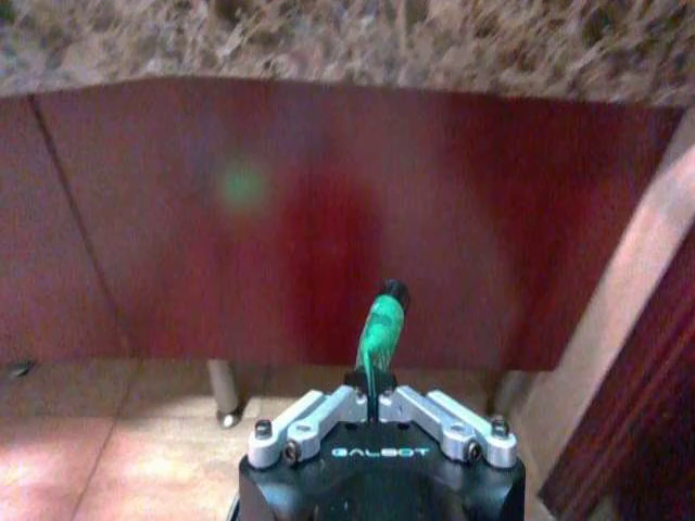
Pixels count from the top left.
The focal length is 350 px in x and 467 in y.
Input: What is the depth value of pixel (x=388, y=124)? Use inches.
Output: About 16.4 in.
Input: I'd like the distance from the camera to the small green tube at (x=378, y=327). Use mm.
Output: Its depth is about 234 mm.
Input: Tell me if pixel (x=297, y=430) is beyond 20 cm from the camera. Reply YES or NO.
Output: NO
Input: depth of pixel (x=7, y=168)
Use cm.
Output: 43.4 cm or so.
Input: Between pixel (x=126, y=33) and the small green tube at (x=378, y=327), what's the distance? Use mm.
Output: Approximately 299 mm.
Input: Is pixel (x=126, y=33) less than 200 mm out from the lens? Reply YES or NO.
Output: NO
